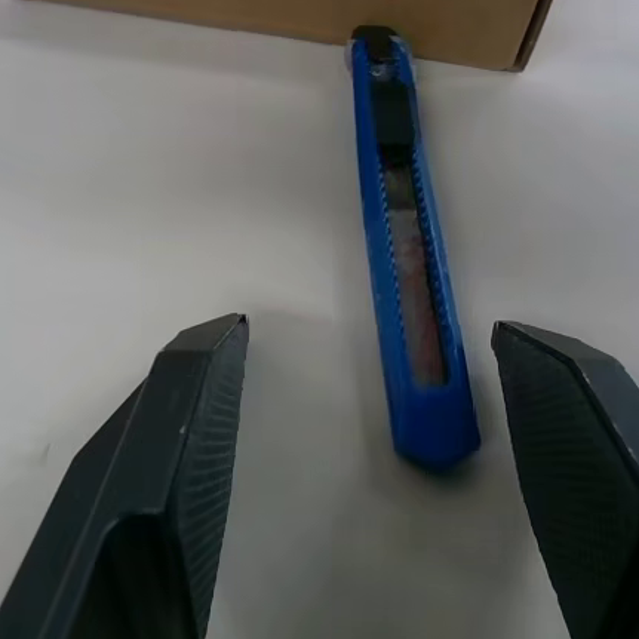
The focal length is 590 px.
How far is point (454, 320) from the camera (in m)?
0.11
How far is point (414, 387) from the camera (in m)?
0.10
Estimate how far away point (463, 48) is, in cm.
16.1
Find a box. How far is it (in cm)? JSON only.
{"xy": [469, 5], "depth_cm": 15.2}
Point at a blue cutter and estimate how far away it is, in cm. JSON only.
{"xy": [436, 433], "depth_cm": 9.7}
